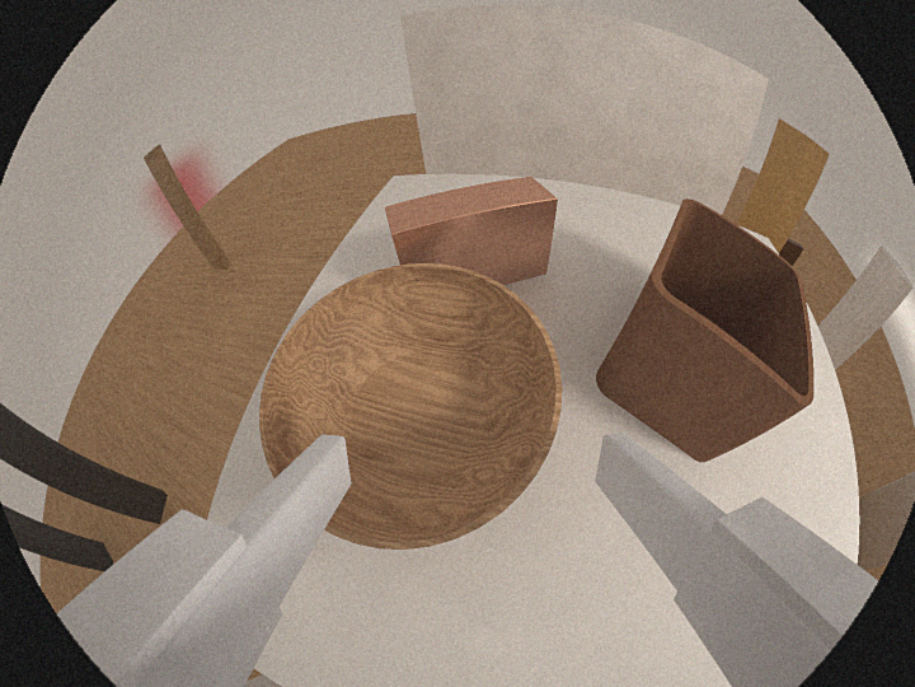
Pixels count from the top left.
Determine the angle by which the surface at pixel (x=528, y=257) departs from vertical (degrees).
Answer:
0
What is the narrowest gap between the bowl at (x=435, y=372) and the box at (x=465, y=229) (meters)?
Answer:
0.009
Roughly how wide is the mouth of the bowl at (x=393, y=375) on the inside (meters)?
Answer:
0.180
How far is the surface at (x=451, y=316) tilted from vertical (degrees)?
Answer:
42
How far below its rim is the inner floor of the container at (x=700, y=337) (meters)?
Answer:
0.105
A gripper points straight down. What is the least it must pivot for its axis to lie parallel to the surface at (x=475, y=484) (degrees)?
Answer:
48
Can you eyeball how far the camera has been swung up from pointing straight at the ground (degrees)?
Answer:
34
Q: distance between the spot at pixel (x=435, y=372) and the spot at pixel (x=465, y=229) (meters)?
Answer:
0.113
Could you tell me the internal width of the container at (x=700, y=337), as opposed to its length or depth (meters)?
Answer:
0.120
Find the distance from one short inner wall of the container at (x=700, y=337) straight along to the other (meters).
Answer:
0.144
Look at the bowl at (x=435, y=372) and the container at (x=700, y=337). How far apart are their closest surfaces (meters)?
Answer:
0.050
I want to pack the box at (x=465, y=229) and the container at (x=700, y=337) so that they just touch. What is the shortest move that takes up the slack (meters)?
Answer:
0.093
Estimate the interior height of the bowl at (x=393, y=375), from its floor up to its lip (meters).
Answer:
0.057
